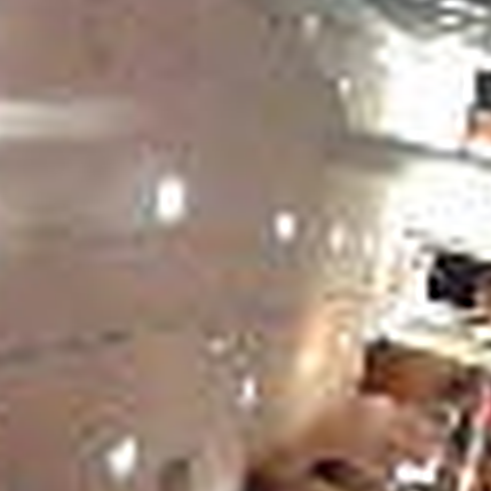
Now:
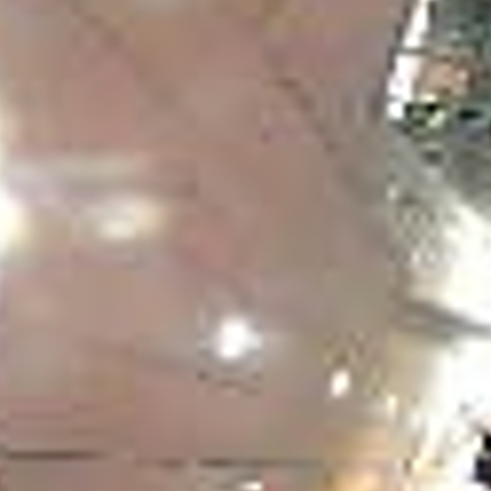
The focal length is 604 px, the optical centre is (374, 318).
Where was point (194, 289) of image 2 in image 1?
[128, 160]
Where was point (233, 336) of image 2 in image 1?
[173, 199]
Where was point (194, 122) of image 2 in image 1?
out of view
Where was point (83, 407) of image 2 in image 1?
[35, 301]
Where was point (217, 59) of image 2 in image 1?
out of view
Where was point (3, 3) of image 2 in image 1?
out of view
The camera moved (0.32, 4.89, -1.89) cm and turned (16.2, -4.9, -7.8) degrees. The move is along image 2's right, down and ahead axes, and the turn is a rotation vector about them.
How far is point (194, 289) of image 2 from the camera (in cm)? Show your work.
Match in image 1: (128, 160)
Lens distortion: too large to triangulate
Estimated depth ~ 331.6 cm
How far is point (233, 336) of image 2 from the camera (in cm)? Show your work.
Match in image 1: (173, 199)
Lens distortion: too large to triangulate
Estimated depth ~ 378.3 cm
